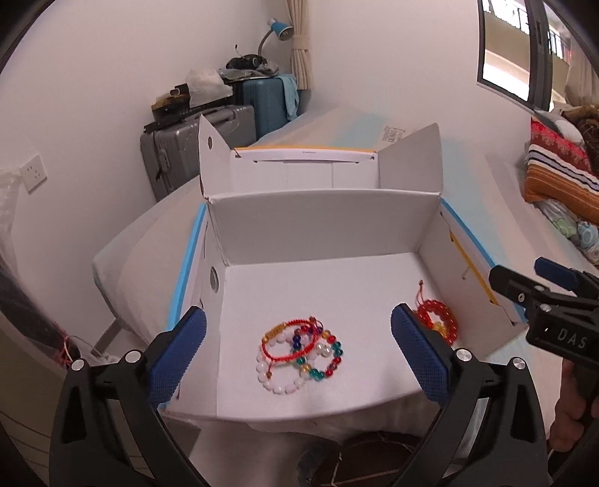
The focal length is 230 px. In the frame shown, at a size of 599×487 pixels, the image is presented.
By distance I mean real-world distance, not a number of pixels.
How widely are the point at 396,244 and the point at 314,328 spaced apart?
19.4 centimetres

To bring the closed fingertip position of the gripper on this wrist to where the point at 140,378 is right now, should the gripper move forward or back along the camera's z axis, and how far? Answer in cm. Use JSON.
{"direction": "back", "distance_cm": 7.5}

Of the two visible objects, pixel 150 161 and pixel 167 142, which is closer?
pixel 167 142

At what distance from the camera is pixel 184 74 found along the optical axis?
685 millimetres

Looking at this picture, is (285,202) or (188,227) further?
(188,227)

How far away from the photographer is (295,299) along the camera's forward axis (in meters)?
0.30

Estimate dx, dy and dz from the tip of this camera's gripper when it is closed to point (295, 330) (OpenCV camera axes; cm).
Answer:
(-0.3, 5.9, 11.8)

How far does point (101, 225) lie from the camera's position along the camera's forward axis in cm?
61.5

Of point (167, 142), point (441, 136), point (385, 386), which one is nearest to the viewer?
point (385, 386)

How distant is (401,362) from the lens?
0.758ft

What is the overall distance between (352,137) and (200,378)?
961mm

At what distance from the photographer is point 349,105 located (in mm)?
1118

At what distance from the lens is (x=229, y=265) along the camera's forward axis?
335 mm

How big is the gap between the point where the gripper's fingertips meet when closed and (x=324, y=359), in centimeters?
14.7

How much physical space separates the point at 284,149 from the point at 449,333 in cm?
45.9

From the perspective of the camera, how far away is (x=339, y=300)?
0.30 meters

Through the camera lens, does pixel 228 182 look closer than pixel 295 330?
No

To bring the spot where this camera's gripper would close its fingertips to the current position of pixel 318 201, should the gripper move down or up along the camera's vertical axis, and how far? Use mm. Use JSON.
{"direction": "up", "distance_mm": 91}

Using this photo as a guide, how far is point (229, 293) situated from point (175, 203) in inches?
11.09

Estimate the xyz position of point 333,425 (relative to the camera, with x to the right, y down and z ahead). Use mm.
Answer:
(43, 218, 218)

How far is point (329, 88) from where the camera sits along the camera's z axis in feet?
3.60

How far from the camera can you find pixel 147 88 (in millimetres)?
576

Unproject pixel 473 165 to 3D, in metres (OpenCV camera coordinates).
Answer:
(0.799, -0.373, 0.772)

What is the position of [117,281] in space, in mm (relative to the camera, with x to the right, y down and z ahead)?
(-334, 63, 328)

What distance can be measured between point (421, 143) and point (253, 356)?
0.41m

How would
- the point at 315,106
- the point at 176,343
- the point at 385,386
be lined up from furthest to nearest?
the point at 315,106
the point at 385,386
the point at 176,343

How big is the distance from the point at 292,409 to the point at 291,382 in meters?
0.03
